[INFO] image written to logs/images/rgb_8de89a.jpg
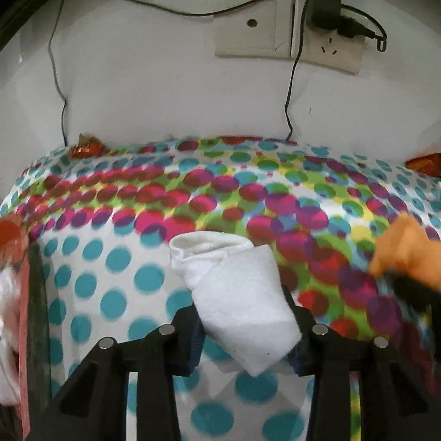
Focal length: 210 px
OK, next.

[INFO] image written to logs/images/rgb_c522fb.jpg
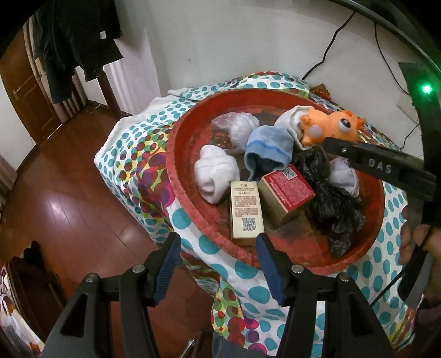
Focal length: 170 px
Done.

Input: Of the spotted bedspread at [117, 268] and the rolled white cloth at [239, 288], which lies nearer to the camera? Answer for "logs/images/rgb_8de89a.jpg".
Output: The rolled white cloth is the nearer one.
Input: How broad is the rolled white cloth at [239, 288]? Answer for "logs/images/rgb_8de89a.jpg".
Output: Approximately 42 millimeters.
